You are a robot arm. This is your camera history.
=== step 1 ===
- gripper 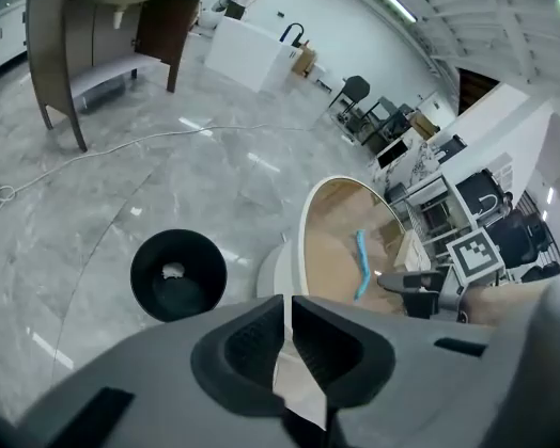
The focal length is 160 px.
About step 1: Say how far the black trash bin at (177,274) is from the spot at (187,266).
Close to 0.047 m.
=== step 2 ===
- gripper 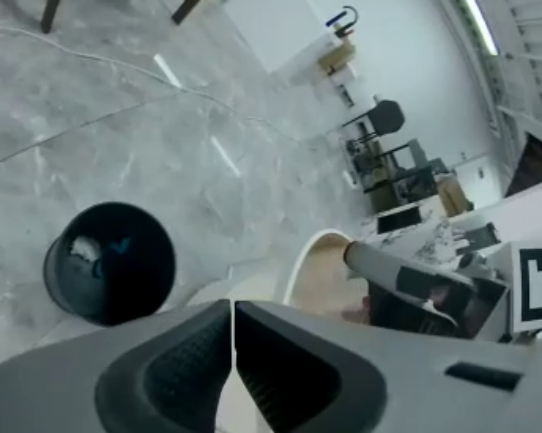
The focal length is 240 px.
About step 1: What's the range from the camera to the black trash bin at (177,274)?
The depth is 0.483 m.
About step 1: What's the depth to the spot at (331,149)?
The camera is 1.565 m from the spot at (331,149).
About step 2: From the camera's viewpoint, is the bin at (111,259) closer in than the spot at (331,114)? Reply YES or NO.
YES.
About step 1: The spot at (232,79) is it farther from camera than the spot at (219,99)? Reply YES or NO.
YES.
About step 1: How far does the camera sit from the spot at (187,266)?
Roughly 0.492 m.
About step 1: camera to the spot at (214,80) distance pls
Estimated at 1.103 m.
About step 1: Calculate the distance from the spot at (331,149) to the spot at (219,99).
Approximately 1.171 m.
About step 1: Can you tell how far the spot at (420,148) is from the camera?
Roughly 1.280 m from the viewpoint.
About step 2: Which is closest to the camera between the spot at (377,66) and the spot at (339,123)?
That's the spot at (339,123).
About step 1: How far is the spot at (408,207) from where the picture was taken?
Roughly 1.465 m.
